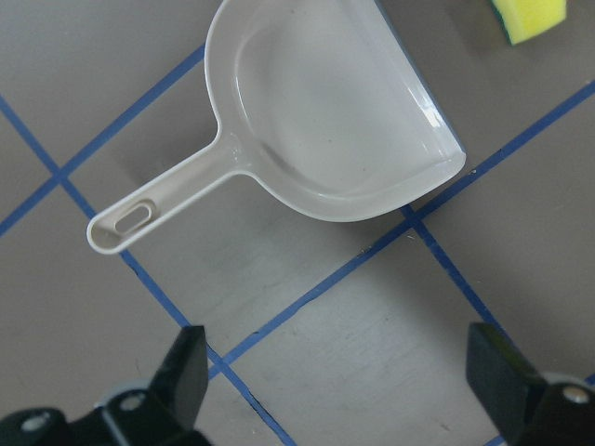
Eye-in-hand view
Query: How would the gripper need to translate, in its own coordinates, for its tips to touch the yellow sponge?
Options: 6 in left / 6 in up / 9 in forward | 6 in right / 6 in up / 9 in forward | 6 in left / 6 in down / 9 in forward | 6 in right / 6 in down / 9 in forward
Result: 6 in right / 6 in up / 9 in forward
